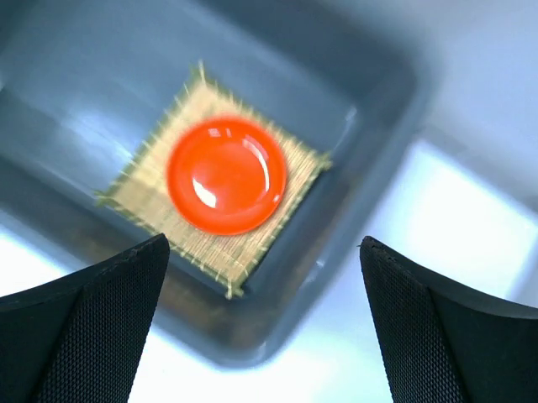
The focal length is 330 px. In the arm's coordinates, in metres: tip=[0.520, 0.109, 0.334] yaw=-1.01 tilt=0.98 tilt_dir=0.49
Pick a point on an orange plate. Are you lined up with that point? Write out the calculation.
Orange plate: at (227, 174)
Going straight down, the gripper lands at: (250, 235)
Gap right in the picture ≈ -0.032 m
Gap up in the picture ≈ 0.080 m
Picture right, in the arm's axes = (cos(yaw), sin(yaw)) = (cos(-1.01), sin(-1.01)) = (0.532, -0.847)
Picture up, in the arm's axes = (-sin(yaw), cos(yaw)) = (0.847, 0.532)
Move = gap right * picture right + gap up * picture up = -0.032 * (0.532, -0.847) + 0.080 * (0.847, 0.532) = (0.051, 0.070) m
Target = tip + move = (0.520, 0.109) + (0.051, 0.070) = (0.571, 0.179) m
Length of the move = sqrt(0.051^2 + 0.070^2) = 0.087 m
Lined up (within 0.02 m)? 0.087 >= 0.02, so no
